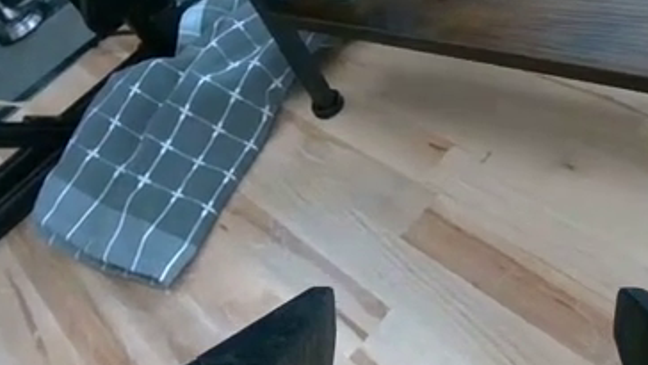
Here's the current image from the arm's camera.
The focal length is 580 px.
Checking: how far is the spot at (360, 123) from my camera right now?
around 50.7 cm
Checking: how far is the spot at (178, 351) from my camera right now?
around 44.4 cm
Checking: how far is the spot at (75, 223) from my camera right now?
around 53.7 cm
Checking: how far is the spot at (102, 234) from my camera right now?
around 51.6 cm
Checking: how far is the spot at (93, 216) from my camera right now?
around 53.3 cm
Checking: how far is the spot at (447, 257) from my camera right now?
around 38.9 cm
